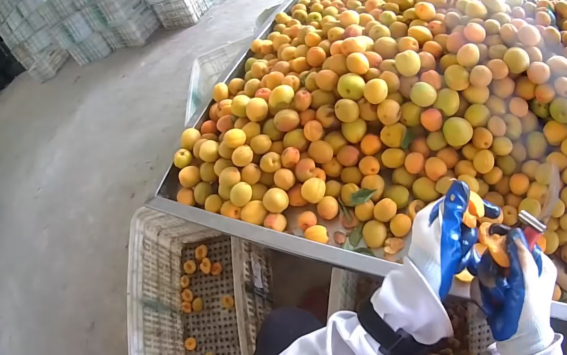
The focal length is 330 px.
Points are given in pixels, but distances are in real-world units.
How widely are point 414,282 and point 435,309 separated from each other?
1.50 inches

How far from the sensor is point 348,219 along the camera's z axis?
54.8 cm

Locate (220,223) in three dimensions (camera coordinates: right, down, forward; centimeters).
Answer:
(-11.2, 7.8, 56.5)

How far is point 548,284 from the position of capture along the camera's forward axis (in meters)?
0.23

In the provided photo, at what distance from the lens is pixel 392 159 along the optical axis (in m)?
0.53

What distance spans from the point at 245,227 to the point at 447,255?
34.8 cm

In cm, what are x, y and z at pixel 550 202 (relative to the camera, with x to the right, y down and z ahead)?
(26.9, 1.6, 24.9)

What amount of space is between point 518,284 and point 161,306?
896 millimetres

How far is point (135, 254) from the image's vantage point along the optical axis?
0.84 metres

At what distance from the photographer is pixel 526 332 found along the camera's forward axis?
0.732ft

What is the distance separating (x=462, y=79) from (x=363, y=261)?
352 mm

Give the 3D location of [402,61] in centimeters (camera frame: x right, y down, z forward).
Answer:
(19.1, -20.6, 51.0)

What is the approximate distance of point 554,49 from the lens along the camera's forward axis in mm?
422

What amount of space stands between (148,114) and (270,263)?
101.1 centimetres

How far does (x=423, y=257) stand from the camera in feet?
0.96

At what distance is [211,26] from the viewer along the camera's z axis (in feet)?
6.07

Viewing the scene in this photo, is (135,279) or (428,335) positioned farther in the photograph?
(135,279)

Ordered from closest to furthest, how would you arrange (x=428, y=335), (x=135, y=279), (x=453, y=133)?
(x=428, y=335)
(x=453, y=133)
(x=135, y=279)

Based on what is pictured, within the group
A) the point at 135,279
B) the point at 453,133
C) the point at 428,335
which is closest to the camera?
the point at 428,335

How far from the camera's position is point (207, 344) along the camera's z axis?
0.88 meters

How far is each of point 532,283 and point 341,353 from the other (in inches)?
8.37
